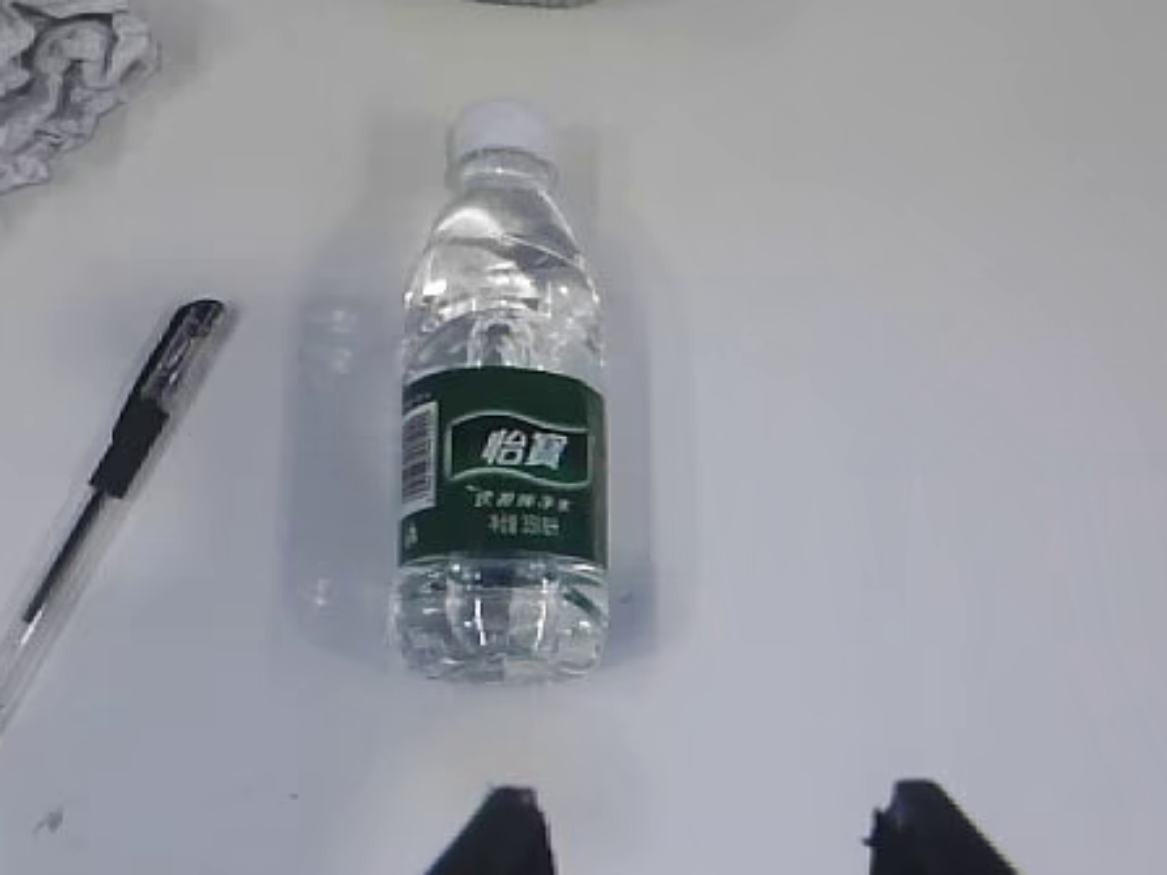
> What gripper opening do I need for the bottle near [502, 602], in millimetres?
55
